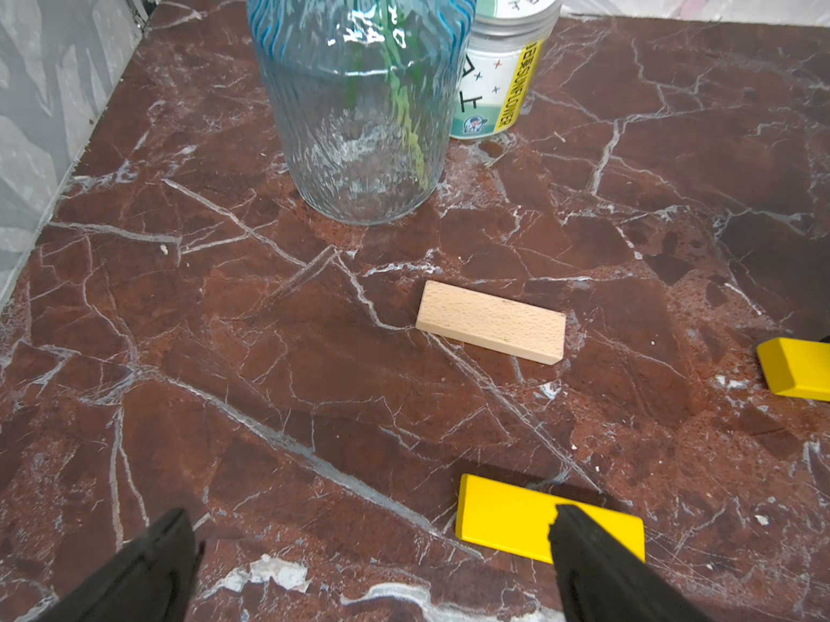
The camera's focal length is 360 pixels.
Would moving the gripper 30 cm in its pointing direction leave it still before the wood block at (504, 325)? True or false?
false
Advance the TCP 3 cm along its approach direction: would it remain short of the yellow bar at (504, 515)? True or false?
true
Is the yellow bar at (504, 515) to the gripper's left or to its right?
Pretty sure it's right.
can u tell if the wood block at (504, 325) is left or right of gripper
Looks like right.
